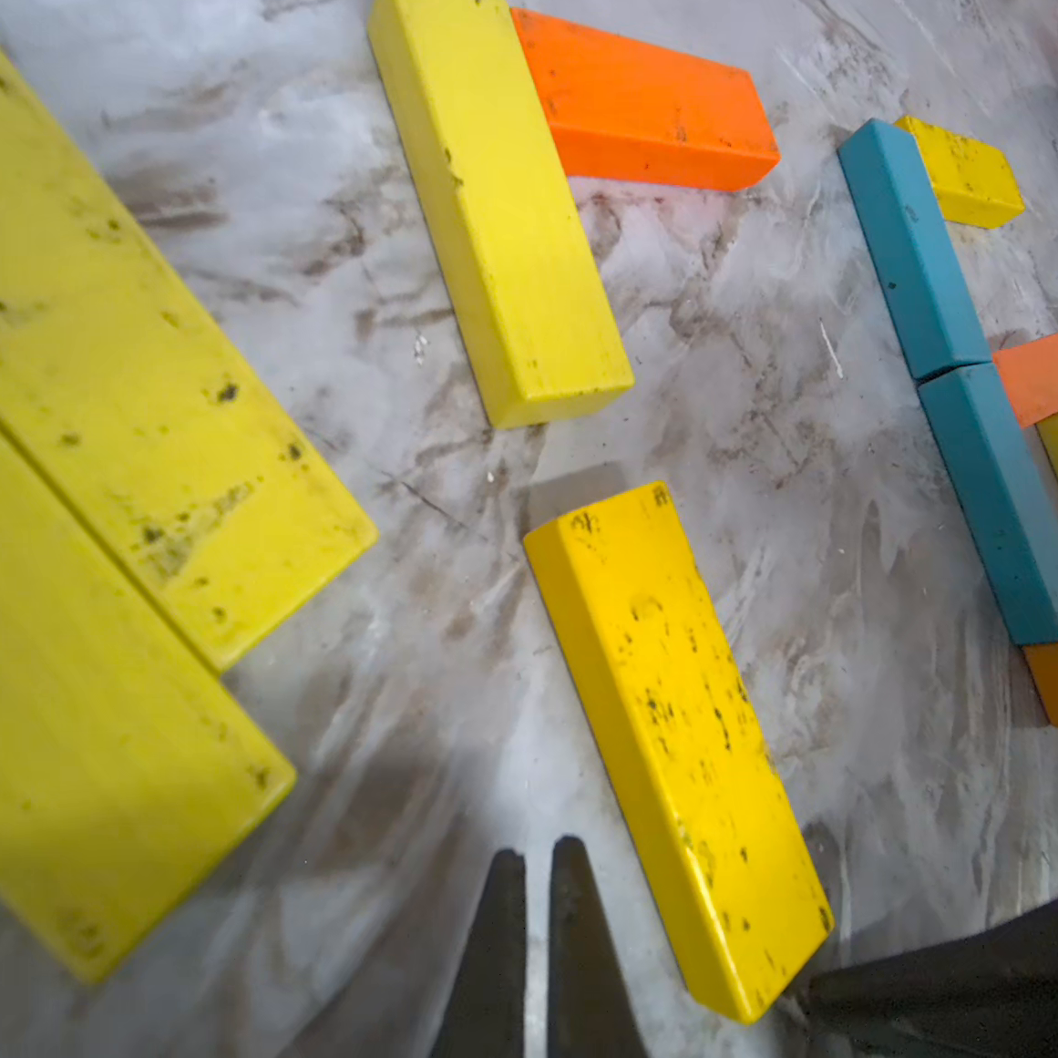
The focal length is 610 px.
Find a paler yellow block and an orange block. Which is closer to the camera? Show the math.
Paler yellow block: pixel (496, 192), depth ≈ 12.0 cm
Orange block: pixel (648, 106), depth ≈ 15.4 cm
Depths: 12.0 < 15.4
Answer: paler yellow block
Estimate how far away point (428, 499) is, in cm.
11.4
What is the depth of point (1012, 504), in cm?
20.2
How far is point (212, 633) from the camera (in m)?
0.081
